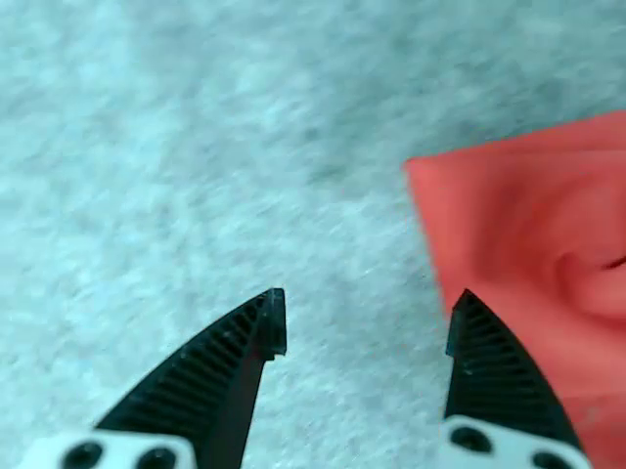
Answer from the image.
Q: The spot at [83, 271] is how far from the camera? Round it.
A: 17 centimetres.
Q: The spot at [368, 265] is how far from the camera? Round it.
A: 17 centimetres.
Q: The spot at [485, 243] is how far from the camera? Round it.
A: 15 centimetres.
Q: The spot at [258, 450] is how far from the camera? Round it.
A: 22 centimetres.
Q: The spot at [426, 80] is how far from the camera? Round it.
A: 14 centimetres.
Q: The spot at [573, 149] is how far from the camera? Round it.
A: 14 centimetres.
